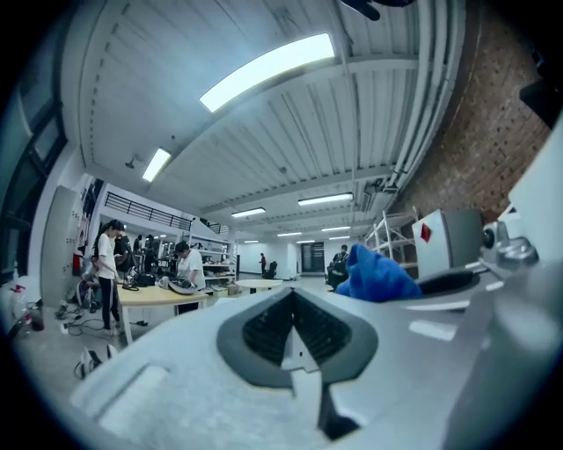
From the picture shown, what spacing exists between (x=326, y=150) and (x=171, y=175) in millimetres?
3019

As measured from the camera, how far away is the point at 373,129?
4.417 ft

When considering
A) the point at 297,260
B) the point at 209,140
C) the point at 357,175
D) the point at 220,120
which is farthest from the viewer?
the point at 297,260

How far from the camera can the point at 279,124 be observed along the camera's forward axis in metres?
1.407

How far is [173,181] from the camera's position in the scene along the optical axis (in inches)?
92.88

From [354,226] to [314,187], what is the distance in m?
2.250

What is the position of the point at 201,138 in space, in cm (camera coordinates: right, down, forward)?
(-103.6, -103.0, 130.0)

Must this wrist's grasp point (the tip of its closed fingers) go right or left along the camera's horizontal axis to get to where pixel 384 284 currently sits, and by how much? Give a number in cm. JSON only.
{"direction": "right", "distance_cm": 7.0}

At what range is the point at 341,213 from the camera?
11.916 ft

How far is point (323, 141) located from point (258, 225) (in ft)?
10.675

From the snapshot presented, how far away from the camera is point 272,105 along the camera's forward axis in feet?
3.840

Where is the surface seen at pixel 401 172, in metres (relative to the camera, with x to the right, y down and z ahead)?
(1.767, -0.760, 1.577)

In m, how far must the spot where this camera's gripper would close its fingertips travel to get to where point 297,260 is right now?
4.542

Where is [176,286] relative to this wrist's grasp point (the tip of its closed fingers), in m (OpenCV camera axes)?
(-1.245, 0.680, 1.035)

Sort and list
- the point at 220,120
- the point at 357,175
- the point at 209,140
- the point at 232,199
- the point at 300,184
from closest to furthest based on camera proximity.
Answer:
the point at 220,120
the point at 209,140
the point at 357,175
the point at 300,184
the point at 232,199

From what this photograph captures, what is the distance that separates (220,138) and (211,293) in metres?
4.067

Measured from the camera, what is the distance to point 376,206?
9.740ft

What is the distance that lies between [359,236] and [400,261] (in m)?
1.710

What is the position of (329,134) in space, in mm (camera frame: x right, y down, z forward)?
(575, -1169, 1535)

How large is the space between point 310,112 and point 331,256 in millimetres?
3974

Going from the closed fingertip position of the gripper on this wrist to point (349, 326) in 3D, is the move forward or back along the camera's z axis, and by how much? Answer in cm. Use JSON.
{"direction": "back", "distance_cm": 5.9}

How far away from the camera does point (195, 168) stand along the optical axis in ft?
6.799

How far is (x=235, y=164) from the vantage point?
2.097 meters

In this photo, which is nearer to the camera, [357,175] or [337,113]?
[337,113]

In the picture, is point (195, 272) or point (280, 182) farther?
point (280, 182)

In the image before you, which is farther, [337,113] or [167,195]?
[167,195]

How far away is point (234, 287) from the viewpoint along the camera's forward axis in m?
3.702
